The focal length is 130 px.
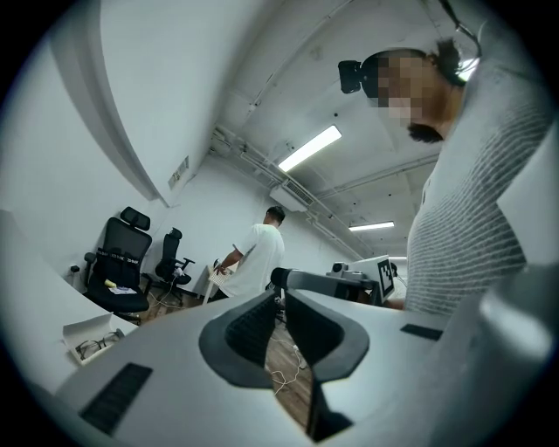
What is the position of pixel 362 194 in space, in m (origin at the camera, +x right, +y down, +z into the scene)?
(2.017, -0.713, 2.941)

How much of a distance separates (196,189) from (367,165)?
12.114ft

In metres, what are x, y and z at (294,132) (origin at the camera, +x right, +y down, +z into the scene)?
(0.257, -1.655, 2.125)

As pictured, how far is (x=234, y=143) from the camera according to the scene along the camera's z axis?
2.533 m

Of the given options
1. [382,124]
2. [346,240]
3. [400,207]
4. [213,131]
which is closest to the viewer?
[382,124]

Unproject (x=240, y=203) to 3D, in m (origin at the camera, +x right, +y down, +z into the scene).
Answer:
(-1.026, -0.490, 3.287)

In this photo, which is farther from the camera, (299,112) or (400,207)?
(400,207)

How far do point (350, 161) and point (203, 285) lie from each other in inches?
161.96

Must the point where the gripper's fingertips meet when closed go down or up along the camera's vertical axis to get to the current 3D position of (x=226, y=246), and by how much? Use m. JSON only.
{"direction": "down", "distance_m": 0.512}

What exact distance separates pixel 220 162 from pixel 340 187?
310.5 cm

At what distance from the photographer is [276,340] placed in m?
2.146

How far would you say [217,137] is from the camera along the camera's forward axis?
2.355 meters

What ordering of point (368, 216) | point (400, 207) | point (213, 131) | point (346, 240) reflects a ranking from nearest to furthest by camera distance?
point (213, 131)
point (400, 207)
point (368, 216)
point (346, 240)

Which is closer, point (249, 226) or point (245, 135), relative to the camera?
point (245, 135)

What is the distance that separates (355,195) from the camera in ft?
10.112

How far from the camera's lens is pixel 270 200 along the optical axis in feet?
12.481

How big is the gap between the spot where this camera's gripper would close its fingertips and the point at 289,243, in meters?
3.900

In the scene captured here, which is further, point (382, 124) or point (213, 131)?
point (213, 131)

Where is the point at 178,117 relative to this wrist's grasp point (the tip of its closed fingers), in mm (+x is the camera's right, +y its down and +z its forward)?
(-1055, -1140, 823)

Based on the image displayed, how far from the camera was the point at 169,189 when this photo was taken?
1857mm

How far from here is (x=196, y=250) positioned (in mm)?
2588

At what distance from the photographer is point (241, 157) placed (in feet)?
9.624

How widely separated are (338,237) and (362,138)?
3482mm

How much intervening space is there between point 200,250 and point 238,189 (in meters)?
1.731

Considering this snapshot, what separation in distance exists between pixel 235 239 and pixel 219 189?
4.206 ft

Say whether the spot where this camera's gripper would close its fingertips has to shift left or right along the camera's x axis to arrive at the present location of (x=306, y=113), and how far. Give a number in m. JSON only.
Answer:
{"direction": "right", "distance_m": 0.397}

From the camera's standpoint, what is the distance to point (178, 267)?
80.53 inches
